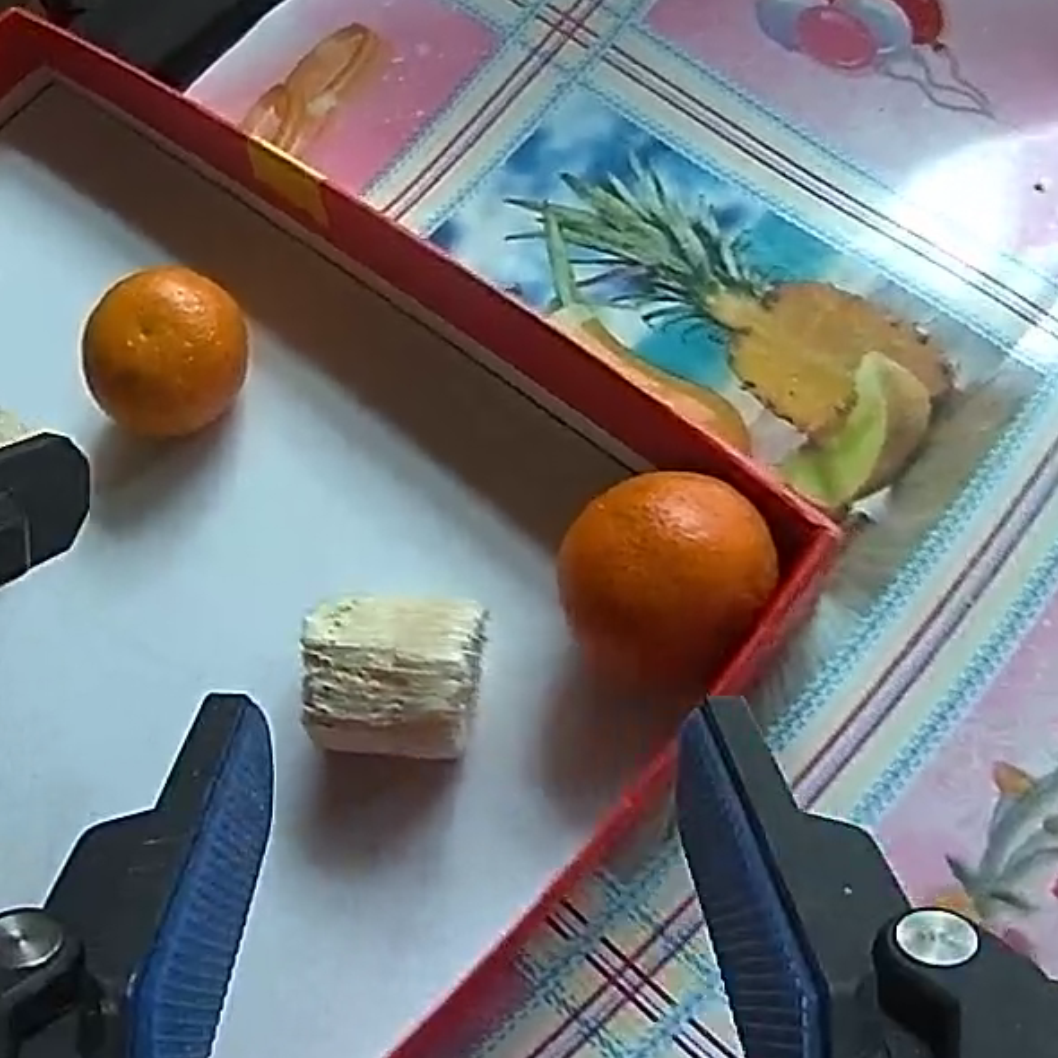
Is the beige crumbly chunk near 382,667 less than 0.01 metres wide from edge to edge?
no

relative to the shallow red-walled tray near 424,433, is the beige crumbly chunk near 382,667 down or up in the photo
down

